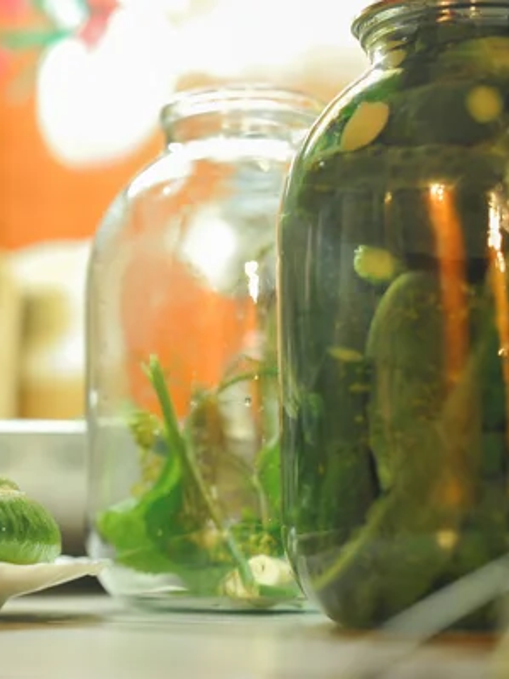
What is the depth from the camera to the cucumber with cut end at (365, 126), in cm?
53.1
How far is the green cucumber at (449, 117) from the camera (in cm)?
51.1
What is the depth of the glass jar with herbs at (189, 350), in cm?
71.3
